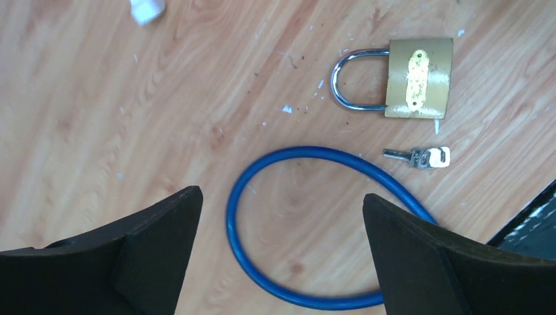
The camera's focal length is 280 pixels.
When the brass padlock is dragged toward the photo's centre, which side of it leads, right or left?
left

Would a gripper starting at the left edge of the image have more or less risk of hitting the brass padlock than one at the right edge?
less

